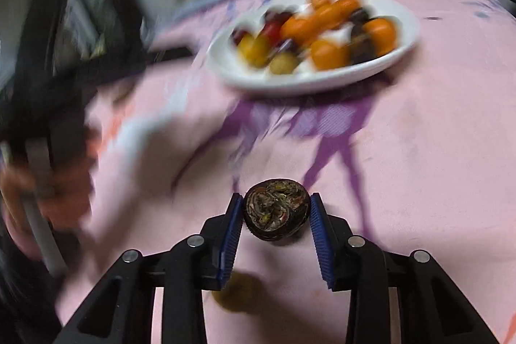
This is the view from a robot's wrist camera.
the dark wrinkled passion fruit at 276,214 width (real) ... 3.7 centimetres
the small tan fruit at 235,291/the plate at 402,16 farther from lens ... the plate
depth at the dark wrinkled passion fruit at 276,214 ... 11.0 centimetres
